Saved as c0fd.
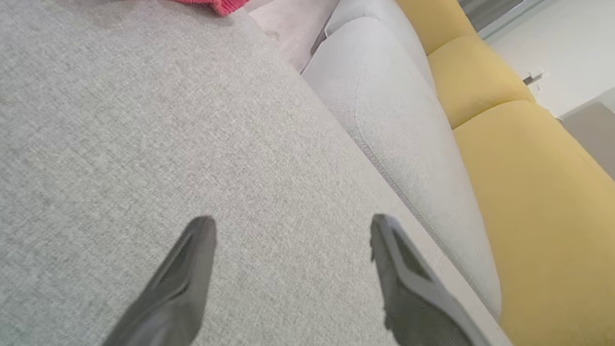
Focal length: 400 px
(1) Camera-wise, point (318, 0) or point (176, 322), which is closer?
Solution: point (176, 322)
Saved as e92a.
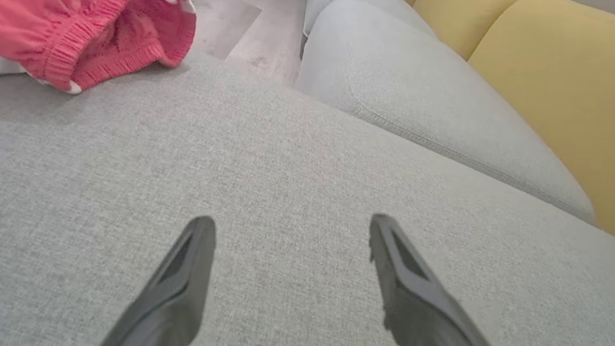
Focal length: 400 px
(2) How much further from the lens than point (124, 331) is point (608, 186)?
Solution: 73.1 centimeters
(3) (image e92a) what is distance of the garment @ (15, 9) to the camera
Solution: 21.9 centimeters
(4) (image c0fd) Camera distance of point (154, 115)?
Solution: 20.2 centimeters
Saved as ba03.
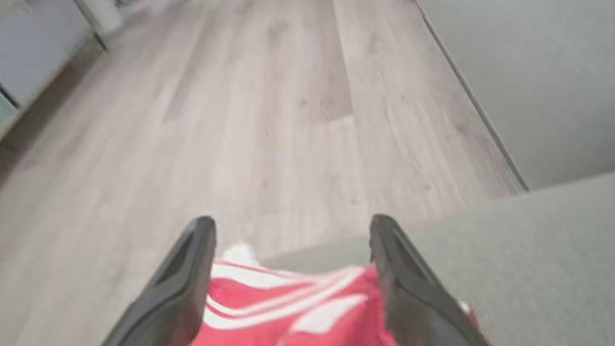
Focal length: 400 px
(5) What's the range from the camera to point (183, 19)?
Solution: 241.1 centimeters
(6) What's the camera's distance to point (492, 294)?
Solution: 28.1 centimeters
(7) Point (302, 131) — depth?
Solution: 115.9 centimeters
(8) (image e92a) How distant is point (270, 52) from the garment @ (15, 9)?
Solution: 158.2 centimeters
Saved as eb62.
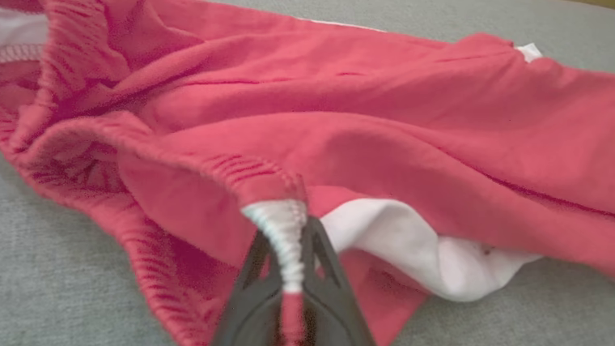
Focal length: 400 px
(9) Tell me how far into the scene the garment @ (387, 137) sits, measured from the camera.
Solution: 13.3 centimeters
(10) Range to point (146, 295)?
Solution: 10.6 centimeters
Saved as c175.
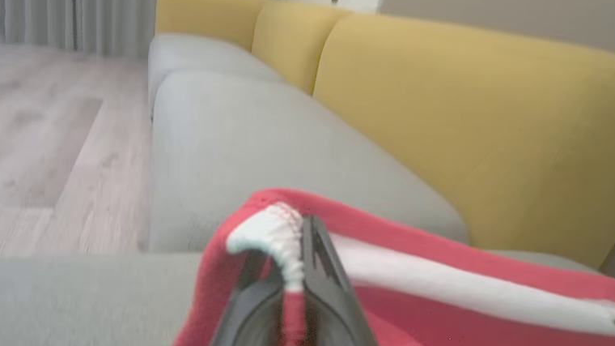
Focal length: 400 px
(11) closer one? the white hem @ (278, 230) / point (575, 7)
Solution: the white hem @ (278, 230)
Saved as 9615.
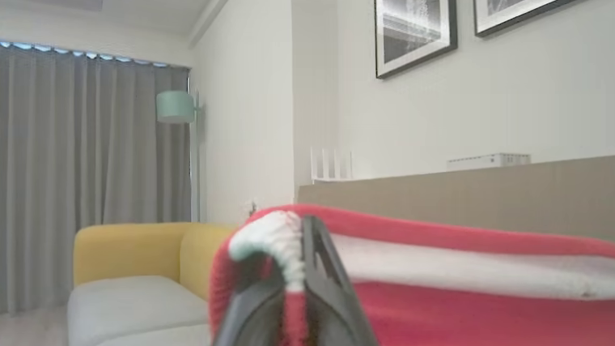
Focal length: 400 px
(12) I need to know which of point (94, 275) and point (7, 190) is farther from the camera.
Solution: point (7, 190)
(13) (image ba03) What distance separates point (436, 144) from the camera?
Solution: 93.7 centimeters
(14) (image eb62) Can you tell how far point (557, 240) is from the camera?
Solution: 14.8 centimeters
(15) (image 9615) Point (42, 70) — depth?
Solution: 308.3 centimeters
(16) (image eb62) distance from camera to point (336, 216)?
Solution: 11.0 centimeters
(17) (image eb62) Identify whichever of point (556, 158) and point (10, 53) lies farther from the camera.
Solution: point (556, 158)
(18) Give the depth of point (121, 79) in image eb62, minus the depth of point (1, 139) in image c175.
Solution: -125.2 centimeters
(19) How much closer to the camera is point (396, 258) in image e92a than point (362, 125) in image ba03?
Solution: 100.1 centimeters
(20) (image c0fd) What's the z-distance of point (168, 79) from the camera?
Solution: 22.5 centimeters
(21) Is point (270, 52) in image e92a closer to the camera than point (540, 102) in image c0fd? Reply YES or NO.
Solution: YES
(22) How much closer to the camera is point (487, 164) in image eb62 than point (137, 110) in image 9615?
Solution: 328.3 centimeters
